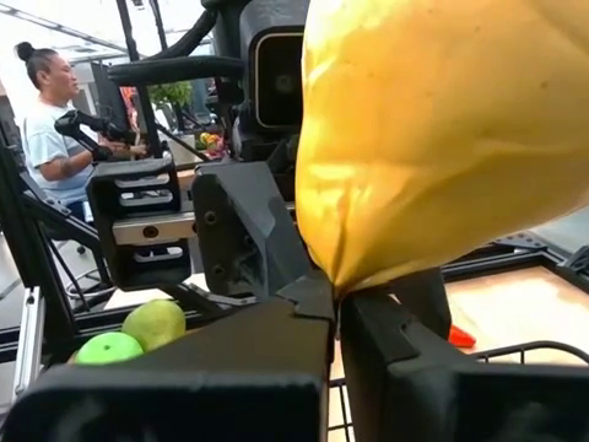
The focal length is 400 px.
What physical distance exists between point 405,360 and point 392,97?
2.06 inches

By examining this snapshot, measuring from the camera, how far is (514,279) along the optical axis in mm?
569

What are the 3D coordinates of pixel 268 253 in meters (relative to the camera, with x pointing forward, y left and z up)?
(0.118, 0.008, -0.010)

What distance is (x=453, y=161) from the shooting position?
0.263 feet

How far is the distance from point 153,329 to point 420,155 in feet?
1.574

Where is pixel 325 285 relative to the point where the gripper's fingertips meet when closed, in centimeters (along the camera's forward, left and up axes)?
(-1.6, 0.3, 0.3)

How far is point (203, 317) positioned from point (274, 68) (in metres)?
0.467

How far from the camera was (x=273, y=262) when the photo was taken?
0.382 ft

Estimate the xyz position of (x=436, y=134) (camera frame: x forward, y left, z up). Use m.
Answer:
(0.080, -0.028, 0.017)

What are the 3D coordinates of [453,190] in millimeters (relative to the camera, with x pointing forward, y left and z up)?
(82, -33, 6)

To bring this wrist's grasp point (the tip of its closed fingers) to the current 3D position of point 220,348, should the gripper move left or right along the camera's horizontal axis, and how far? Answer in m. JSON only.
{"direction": "left", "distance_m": 0.020}

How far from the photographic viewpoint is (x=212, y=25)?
0.205m

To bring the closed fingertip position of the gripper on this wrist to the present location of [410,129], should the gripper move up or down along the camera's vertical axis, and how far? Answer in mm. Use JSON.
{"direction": "up", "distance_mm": 37}

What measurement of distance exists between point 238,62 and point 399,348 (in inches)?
6.38

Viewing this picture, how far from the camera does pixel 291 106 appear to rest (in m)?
0.182

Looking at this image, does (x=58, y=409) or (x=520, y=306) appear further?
(x=520, y=306)

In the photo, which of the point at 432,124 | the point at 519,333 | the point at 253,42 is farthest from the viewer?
the point at 519,333

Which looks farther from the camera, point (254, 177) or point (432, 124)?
point (254, 177)

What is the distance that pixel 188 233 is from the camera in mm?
175

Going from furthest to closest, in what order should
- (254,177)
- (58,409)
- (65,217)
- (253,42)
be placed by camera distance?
(65,217), (253,42), (254,177), (58,409)

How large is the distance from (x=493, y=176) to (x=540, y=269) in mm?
598

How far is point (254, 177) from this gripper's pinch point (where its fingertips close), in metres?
0.054

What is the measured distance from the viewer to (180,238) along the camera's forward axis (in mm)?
179

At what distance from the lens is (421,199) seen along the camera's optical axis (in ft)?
0.273

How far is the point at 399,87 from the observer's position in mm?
82

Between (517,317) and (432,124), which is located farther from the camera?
(517,317)

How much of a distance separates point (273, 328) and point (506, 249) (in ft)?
2.141
